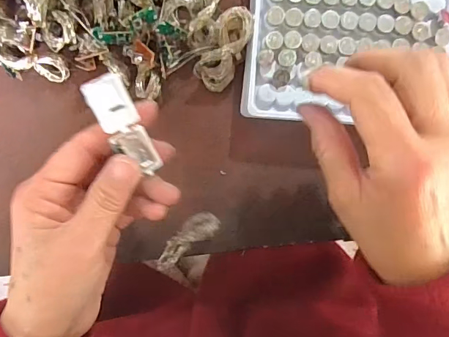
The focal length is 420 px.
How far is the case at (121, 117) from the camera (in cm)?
22.8
